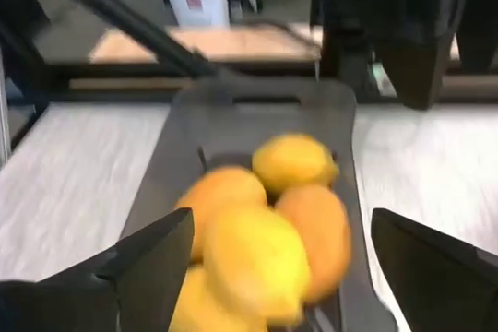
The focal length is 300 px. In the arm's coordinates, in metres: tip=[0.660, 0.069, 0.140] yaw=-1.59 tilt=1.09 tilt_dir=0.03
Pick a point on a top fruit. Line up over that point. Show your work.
Top fruit: at (256, 263)
Going straight down, the gripper lands at: (288, 268)
Offset right in the picture ≈ -0.015 m
Offset up in the picture ≈ 0.002 m
Picture right, in the arm's axes = (cos(yaw), sin(yaw)) = (cos(-1.59), sin(-1.59)) = (-0.019, -1.000)
Picture up, in the arm's axes = (-sin(yaw), cos(yaw)) = (1.000, -0.019)
Move = offset right * picture right + offset up * picture up = -0.015 * (-0.019, -1.000) + 0.002 * (1.000, -0.019) = (0.002, 0.015) m
New position = tip + move = (0.660, 0.069) + (0.002, 0.015) = (0.662, 0.084) m
Distance to move = sqrt(0.002^2 + 0.015^2) = 0.015 m
Lined up already (within 0.02 m)? 0.015 < 0.02, so yes
